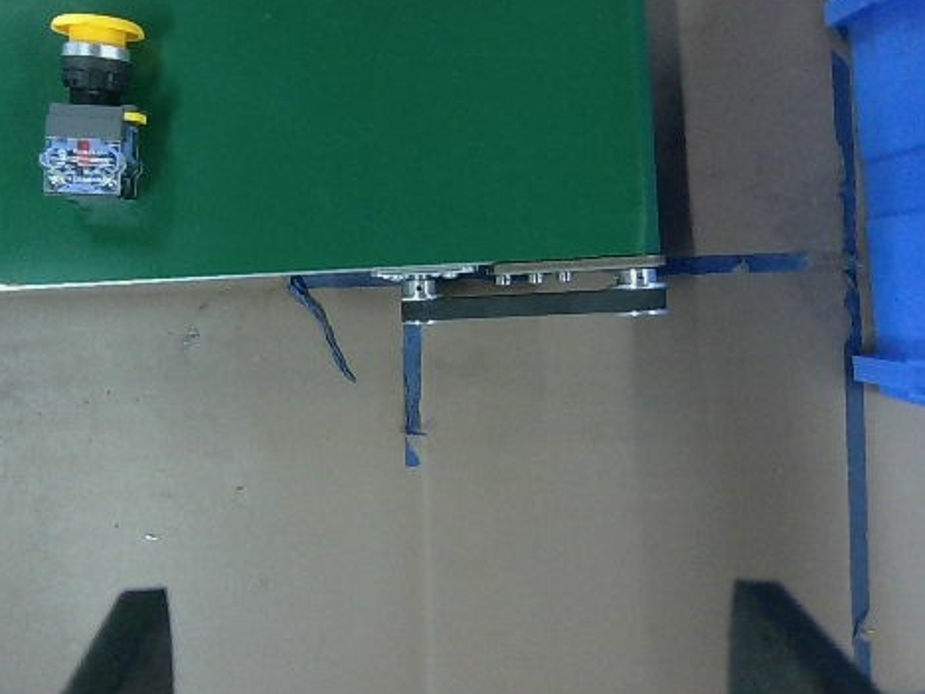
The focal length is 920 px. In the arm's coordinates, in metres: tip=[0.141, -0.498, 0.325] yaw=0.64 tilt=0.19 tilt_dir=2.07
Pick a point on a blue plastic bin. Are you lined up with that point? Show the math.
Blue plastic bin: at (920, 6)
Going straight down, the gripper lands at: (387, 431)
Gap right in the picture ≈ 0.248 m
Gap up in the picture ≈ 0.196 m
Picture right, in the arm's axes = (cos(yaw), sin(yaw)) = (cos(0.64), sin(0.64)) = (0.802, 0.597)
Picture up, in the arm's axes = (-sin(yaw), cos(yaw)) = (-0.597, 0.802)
Move = gap right × picture right + gap up × picture up = 0.248 × (0.802, 0.597) + 0.196 × (-0.597, 0.802) = (0.082, 0.305) m
Target = tip + move = (0.141, -0.498) + (0.082, 0.305) = (0.223, -0.193) m
Length of the move = √(0.082² + 0.305²) = 0.316 m
Lined up (within 0.02 m)? 0.316 ≥ 0.02, so no
